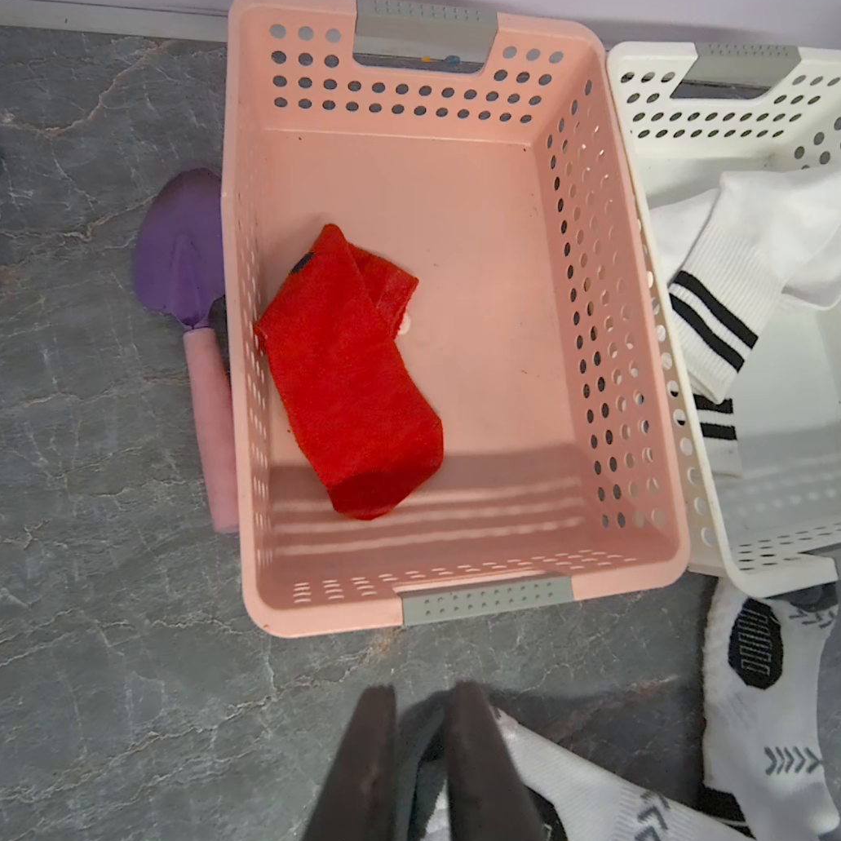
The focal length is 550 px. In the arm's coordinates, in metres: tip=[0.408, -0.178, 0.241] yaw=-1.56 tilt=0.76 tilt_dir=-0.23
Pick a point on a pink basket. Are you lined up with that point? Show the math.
Pink basket: at (466, 174)
Going straight down, the gripper lands at: (335, 627)
Gap right in the picture ≈ 0.086 m
Gap up in the picture ≈ 0.265 m
Picture right, in the arm's axes = (cos(yaw), sin(yaw)) = (cos(-1.56), sin(-1.56)) = (0.011, -1.000)
Picture up, in the arm's axes = (-sin(yaw), cos(yaw)) = (1.000, 0.011)
Move = gap right × picture right + gap up × picture up = 0.086 × (0.011, -1.000) + 0.265 × (1.000, 0.011) = (0.266, -0.083) m
Goal = tip + move = (0.408, -0.178) + (0.266, -0.083) = (0.674, -0.261) m
Length of the move = √(0.266² + (-0.083)²) = 0.279 m
Lined up (within 0.02 m)? 0.279 ≥ 0.02, so no
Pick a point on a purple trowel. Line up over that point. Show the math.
Purple trowel: at (178, 265)
Going straight down, the gripper lands at: (335, 627)
Gap right in the picture ≈ -0.088 m
Gap up in the picture ≈ 0.173 m
Picture right, in the arm's axes = (cos(yaw), sin(yaw)) = (cos(-1.56), sin(-1.56)) = (0.011, -1.000)
Picture up, in the arm's axes = (-sin(yaw), cos(yaw)) = (1.000, 0.011)
Move = gap right × picture right + gap up × picture up = -0.088 × (0.011, -1.000) + 0.173 × (1.000, 0.011) = (0.172, 0.090) m
Goal = tip + move = (0.408, -0.178) + (0.172, 0.090) = (0.580, -0.088) m
Length of the move = √(0.172² + 0.090²) = 0.194 m
Lined up already (within 0.02 m)? 0.194 ≥ 0.02, so no
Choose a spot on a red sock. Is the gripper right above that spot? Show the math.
Red sock: at (363, 422)
Going straight down, the gripper lands at: (335, 627)
Gap right in the picture ≈ 0.016 m
Gap up in the picture ≈ 0.095 m
Picture right, in the arm's axes = (cos(yaw), sin(yaw)) = (cos(-1.56), sin(-1.56)) = (0.011, -1.000)
Picture up, in the arm's axes = (-sin(yaw), cos(yaw)) = (1.000, 0.011)
Move = gap right × picture right + gap up × picture up = 0.016 × (0.011, -1.000) + 0.095 × (1.000, 0.011) = (0.095, -0.015) m
Goal = tip + move = (0.408, -0.178) + (0.095, -0.015) = (0.503, -0.193) m
Length of the move = √(0.095² + (-0.015)²) = 0.096 m
Lined up (within 0.02 m)? 0.096 ≥ 0.02, so no
